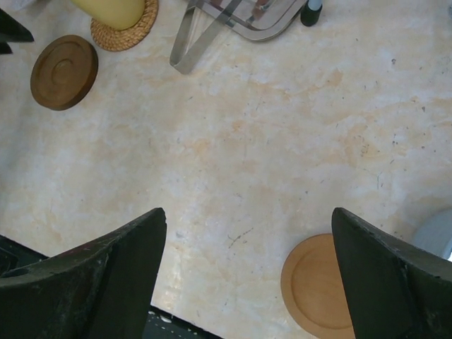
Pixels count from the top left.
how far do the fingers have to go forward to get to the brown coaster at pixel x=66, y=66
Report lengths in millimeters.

roughly 305 millimeters

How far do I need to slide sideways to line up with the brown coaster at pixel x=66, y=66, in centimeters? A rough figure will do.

left 26 centimeters

